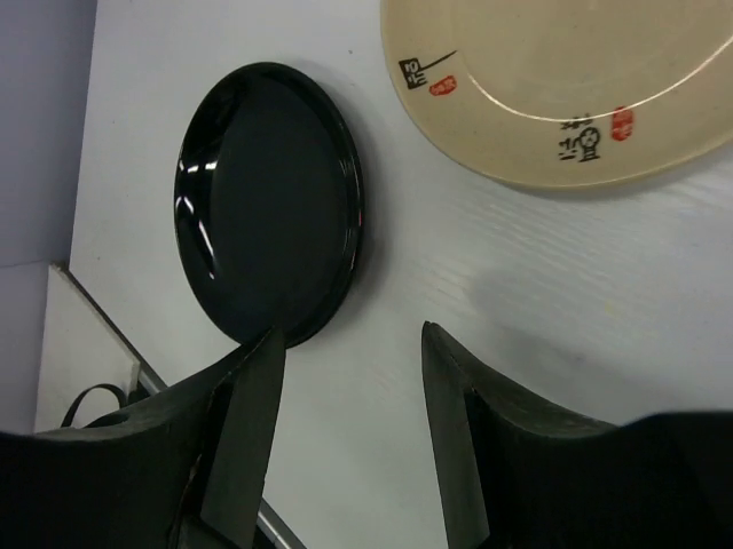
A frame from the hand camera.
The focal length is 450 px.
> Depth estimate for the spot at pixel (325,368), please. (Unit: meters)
I'd estimate 0.24 meters.
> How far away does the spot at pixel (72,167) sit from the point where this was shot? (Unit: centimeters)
Maybe 42 centimeters.
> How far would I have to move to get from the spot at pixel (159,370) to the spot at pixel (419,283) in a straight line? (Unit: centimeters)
Estimated: 25 centimeters.
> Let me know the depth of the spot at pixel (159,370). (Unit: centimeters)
Maybe 35 centimeters.
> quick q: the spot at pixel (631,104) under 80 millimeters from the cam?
No.
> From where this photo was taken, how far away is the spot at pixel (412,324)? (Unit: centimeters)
Maybe 20 centimeters.
